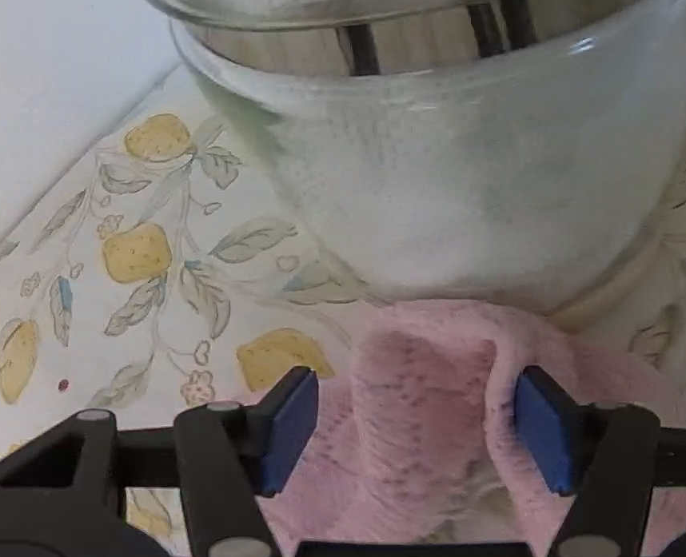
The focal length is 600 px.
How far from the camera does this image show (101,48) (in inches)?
12.49

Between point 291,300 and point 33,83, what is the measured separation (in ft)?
0.72

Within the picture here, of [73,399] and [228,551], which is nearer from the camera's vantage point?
[228,551]

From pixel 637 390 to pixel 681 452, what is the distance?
7.3 cm

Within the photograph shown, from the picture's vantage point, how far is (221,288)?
21.4 centimetres

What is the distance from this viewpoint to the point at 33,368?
227 mm

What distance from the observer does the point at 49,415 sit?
0.697 ft

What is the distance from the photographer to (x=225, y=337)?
8.02 inches

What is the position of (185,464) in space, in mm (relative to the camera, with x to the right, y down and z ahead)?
(-23, 27, 83)

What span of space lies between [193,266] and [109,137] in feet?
0.34

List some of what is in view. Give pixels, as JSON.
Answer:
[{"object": "pink cloth", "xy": [433, 404]}]

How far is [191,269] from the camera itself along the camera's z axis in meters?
0.22

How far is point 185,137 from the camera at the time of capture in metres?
0.26

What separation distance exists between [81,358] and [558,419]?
0.605 feet

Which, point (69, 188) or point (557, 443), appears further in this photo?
point (69, 188)

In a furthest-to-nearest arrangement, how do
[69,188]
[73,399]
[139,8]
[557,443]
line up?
[139,8] → [69,188] → [73,399] → [557,443]

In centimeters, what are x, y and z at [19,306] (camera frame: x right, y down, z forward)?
(-14.8, 1.5, 24.9)

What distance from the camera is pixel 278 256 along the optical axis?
0.702 feet
